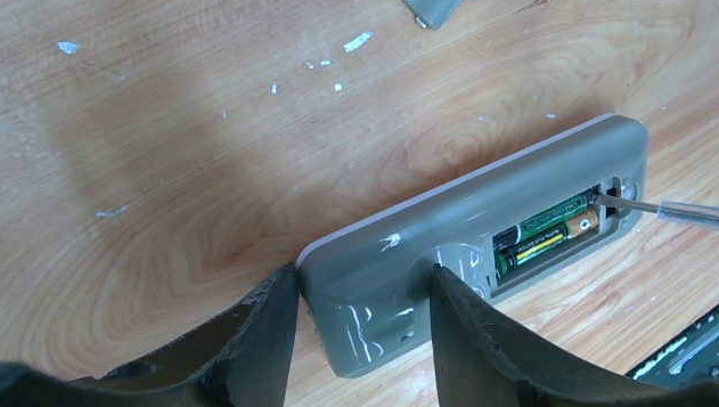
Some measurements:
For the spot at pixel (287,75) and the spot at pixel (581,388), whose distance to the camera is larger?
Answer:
the spot at pixel (287,75)
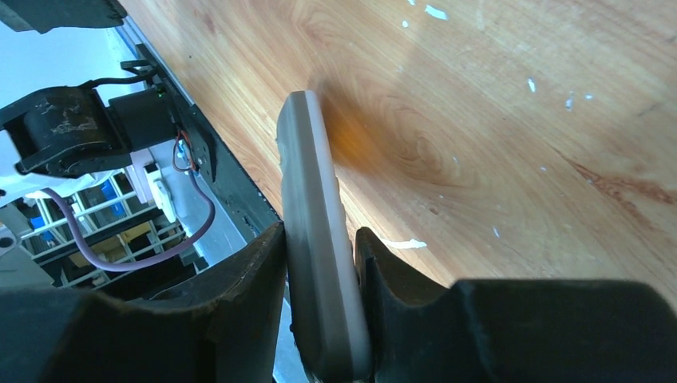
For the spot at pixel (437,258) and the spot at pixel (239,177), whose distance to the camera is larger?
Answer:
the spot at pixel (239,177)
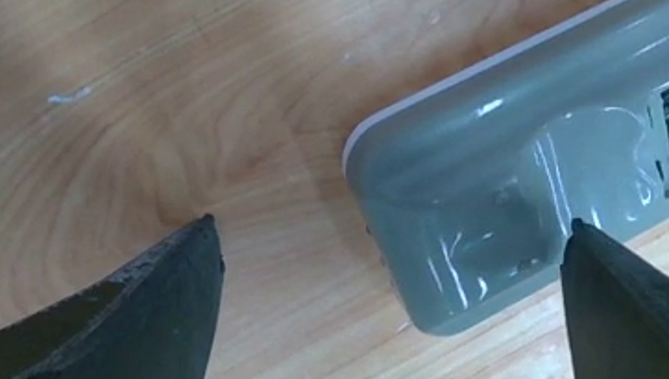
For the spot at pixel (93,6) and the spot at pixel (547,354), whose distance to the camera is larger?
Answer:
the spot at pixel (547,354)
